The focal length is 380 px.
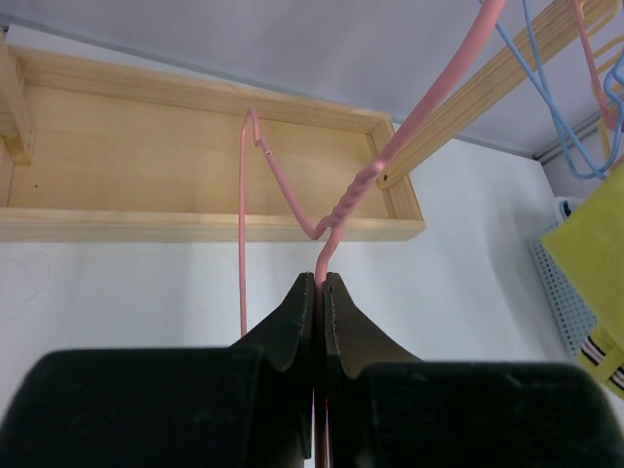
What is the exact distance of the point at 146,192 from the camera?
493 millimetres

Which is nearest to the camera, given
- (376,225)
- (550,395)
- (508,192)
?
(550,395)

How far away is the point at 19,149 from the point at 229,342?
0.32m

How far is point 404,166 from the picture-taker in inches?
24.72

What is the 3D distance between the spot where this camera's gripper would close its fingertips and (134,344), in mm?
352

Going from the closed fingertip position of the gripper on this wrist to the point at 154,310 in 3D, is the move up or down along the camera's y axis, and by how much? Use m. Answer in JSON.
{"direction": "down", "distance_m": 0.069}

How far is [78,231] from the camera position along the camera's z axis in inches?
16.51

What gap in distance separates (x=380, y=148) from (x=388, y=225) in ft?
0.61

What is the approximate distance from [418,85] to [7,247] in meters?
0.70

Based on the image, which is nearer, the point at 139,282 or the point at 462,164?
the point at 139,282

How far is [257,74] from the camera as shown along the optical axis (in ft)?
2.24

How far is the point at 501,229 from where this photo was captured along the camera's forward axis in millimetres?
778

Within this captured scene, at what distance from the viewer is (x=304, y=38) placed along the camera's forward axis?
62.7 centimetres

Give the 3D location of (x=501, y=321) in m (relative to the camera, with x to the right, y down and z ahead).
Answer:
(0.323, 0.152, 0.662)

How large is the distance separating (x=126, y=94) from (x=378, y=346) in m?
0.58

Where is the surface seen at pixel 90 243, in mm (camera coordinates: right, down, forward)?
(-267, 10, 444)

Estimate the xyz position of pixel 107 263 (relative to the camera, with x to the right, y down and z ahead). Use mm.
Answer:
(-245, 34, 443)

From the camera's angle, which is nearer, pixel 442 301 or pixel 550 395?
pixel 550 395

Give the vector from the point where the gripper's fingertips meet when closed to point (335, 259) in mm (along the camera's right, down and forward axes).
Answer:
(28, 19, 428)

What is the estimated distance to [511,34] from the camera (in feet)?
2.15

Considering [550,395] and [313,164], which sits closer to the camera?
[550,395]

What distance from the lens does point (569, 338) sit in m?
0.69

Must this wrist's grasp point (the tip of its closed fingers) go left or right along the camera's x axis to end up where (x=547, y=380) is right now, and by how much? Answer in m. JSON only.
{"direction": "right", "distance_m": 0.018}

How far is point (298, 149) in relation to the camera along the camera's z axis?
63.8 centimetres

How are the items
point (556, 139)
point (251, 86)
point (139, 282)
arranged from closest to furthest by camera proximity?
point (139, 282) → point (251, 86) → point (556, 139)

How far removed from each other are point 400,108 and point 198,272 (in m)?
0.55

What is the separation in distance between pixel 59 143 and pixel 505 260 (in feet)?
2.49
